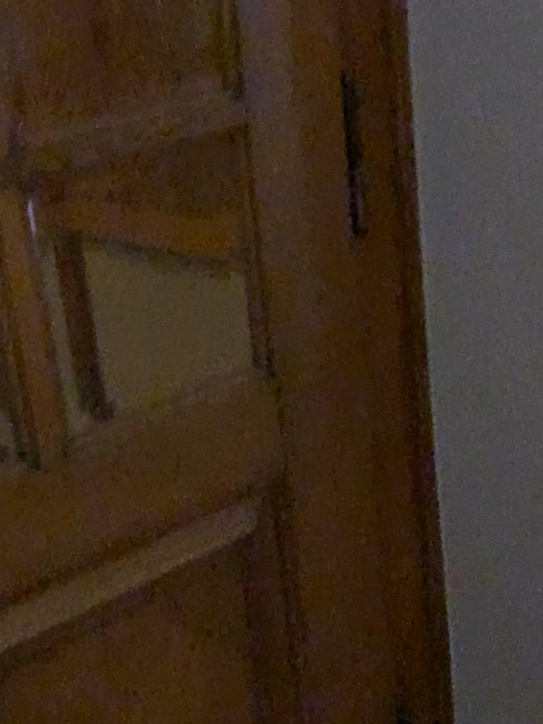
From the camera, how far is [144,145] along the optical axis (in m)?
2.99

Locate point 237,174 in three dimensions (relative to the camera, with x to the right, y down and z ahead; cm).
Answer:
(-5, -25, 160)

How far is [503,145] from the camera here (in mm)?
1636

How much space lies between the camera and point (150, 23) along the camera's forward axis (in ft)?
9.65

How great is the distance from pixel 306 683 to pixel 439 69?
3.00 ft

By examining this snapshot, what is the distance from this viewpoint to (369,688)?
1952 millimetres

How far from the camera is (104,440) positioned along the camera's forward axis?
155cm

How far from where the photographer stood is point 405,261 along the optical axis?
5.96 feet

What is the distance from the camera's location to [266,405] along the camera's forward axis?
169 cm

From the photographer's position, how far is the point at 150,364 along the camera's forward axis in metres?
3.44

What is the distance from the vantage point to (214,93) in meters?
2.81

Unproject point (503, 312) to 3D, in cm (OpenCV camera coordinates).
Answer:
(32, -7, 173)

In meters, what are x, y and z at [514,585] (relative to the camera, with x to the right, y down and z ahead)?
(0.36, 0.33, 1.87)

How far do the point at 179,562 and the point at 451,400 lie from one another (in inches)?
19.4
